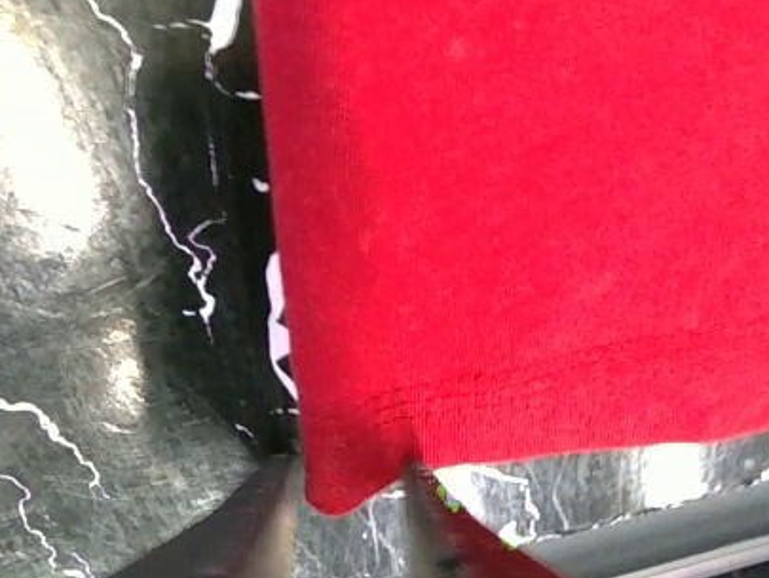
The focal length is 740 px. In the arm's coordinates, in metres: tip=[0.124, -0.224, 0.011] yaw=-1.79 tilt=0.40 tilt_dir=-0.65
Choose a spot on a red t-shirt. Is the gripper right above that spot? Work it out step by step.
Red t-shirt: at (597, 170)
Spot straight below the gripper: (342, 481)
Gap right in the image ~ 0.043 m
Gap up in the image ~ 0.062 m
Image right, in the arm's axes = (cos(yaw), sin(yaw)) = (cos(-1.79), sin(-1.79)) = (-0.217, -0.976)
Image up, in the arm's axes = (-sin(yaw), cos(yaw)) = (0.976, -0.217)
Move = gap right * image right + gap up * image up = 0.043 * (-0.217, -0.976) + 0.062 * (0.976, -0.217) = (0.051, -0.055) m
Goal = tip + move = (0.124, -0.224) + (0.051, -0.055) = (0.175, -0.279) m
Length of the move = sqrt(0.051**2 + (-0.055)**2) = 0.075 m
Lined up (within 0.02 m)? 0.075 >= 0.02, so no
